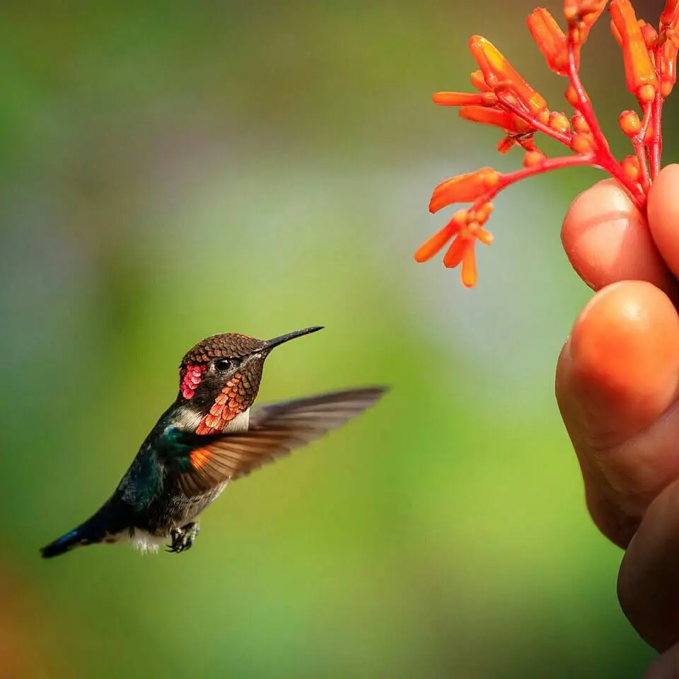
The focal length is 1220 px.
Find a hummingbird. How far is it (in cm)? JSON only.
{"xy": [210, 445], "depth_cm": 17.5}
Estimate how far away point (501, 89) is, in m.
0.166
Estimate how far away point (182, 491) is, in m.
0.185
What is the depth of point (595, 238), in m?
0.159
